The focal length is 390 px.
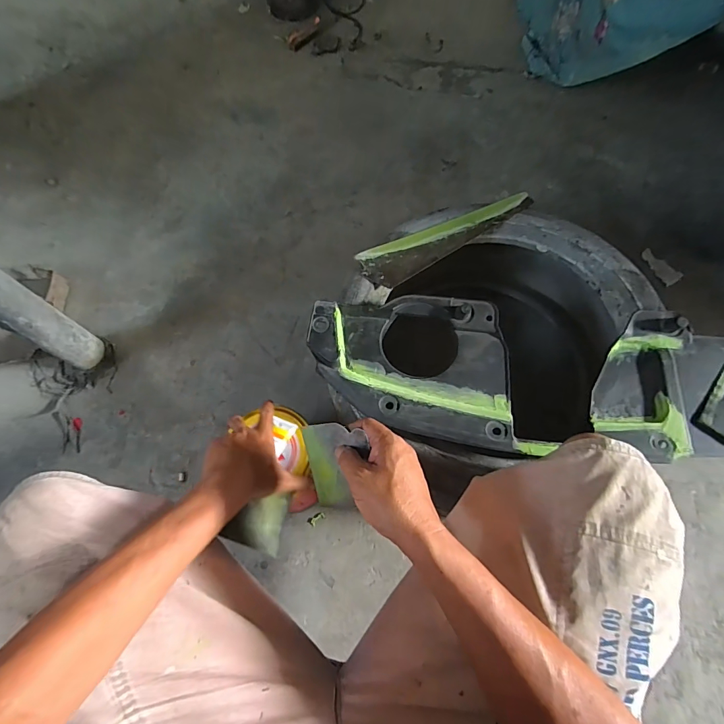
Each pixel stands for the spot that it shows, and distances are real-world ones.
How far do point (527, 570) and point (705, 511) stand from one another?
0.56m

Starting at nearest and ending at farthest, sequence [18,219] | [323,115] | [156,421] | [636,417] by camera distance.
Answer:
[636,417] < [156,421] < [18,219] < [323,115]

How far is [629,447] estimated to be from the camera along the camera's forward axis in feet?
1.40

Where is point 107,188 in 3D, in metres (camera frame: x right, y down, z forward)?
(-0.684, -0.468, 1.057)

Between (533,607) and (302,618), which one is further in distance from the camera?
(302,618)

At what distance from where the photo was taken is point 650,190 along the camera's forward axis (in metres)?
1.06

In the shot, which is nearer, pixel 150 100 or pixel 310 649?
pixel 310 649

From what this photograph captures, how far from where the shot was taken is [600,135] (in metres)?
1.15

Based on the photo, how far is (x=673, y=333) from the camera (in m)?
0.61

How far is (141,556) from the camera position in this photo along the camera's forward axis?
0.37 m

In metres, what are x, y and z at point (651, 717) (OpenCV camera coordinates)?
(0.431, 0.530, 0.585)

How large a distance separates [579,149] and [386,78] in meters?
0.63

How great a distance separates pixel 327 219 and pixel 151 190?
0.48 m

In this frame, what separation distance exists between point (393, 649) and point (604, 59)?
134.8 cm

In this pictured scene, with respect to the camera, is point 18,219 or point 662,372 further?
point 18,219

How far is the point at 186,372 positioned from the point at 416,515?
0.65m

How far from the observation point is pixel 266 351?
86.3 centimetres

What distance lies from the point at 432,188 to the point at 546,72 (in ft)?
1.84

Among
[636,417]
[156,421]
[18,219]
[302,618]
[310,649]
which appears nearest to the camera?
[310,649]

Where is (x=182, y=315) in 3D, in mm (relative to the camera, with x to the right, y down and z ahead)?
(-407, -105, 890)

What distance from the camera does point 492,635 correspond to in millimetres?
315

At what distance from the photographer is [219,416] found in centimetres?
81.4

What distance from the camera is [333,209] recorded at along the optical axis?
1.03m
